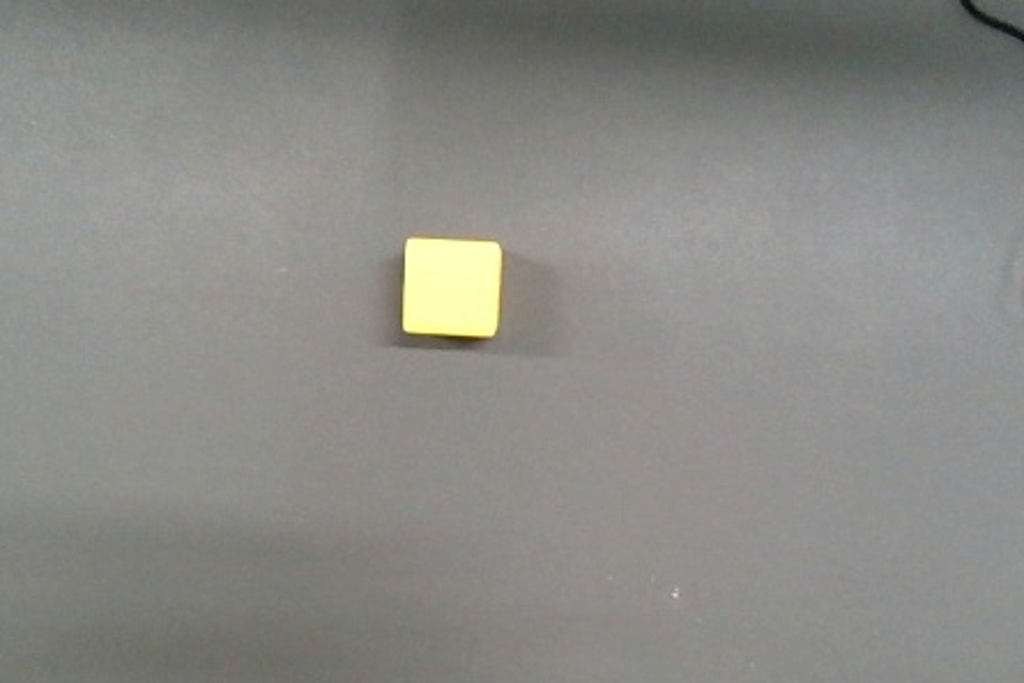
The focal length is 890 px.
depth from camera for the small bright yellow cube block Roughly 19.0 inches
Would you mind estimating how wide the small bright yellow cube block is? Roughly 2.1 inches
